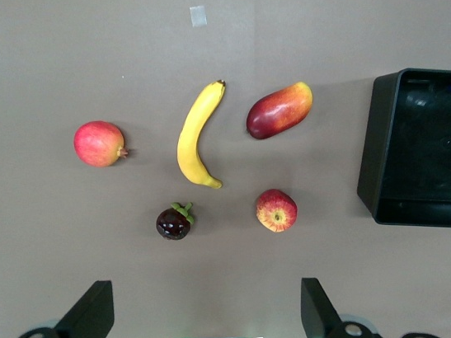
From the wrist camera's point of view, how high or low is the fruit @ (284, 108) relative to the gripper's aim?
A) up: 12.3 cm
B) down: 12.3 cm
Answer: A
Where along the depth axis is the banana, counting from the camera?
A) 7.8 cm
B) 14.7 cm
C) 27.8 cm
D) 52.6 cm
Answer: D
Left or right: where is the fruit @ (284, 108) relative to the jaws?
A) right
B) left
Answer: A
How far apart are the jaw tips and the apple @ (277, 209)?
A) 38.9 cm
B) 19.5 cm
Answer: A
How far does the TCP still need to travel forward to reach the level of the fruit @ (284, 108)?
A) 35.1 cm
B) 17.9 cm
Answer: A
What's the planar correction from the current tool axis to the banana?
A) left: 2.4 cm and down: 14.1 cm
B) left: 2.4 cm and up: 14.1 cm
C) right: 2.4 cm and down: 14.1 cm
D) right: 2.4 cm and up: 14.1 cm
Answer: B
